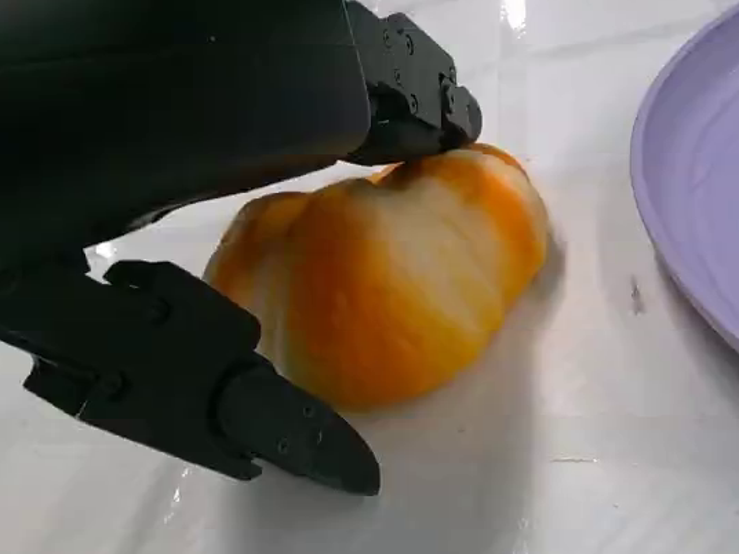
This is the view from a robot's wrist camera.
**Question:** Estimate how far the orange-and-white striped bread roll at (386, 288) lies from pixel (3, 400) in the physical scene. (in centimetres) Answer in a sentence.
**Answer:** The 3D distance between pixel (3, 400) and the orange-and-white striped bread roll at (386, 288) comes to 17.3 centimetres.

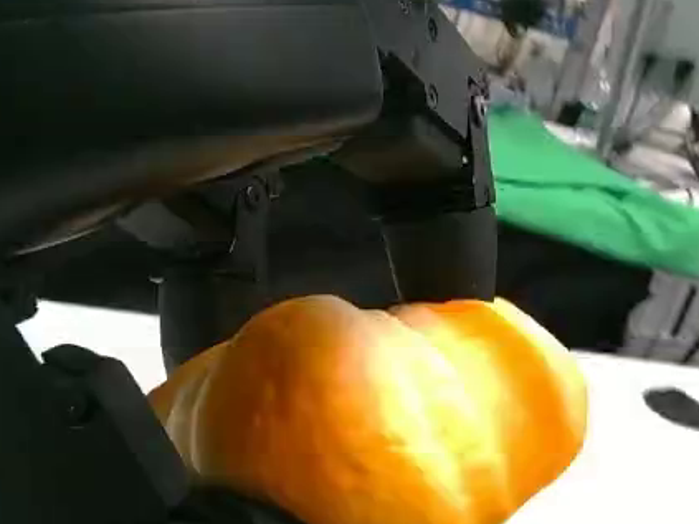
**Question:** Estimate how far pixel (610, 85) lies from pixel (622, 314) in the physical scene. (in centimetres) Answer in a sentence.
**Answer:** The 3D distance between pixel (622, 314) and pixel (610, 85) comes to 70.0 centimetres.

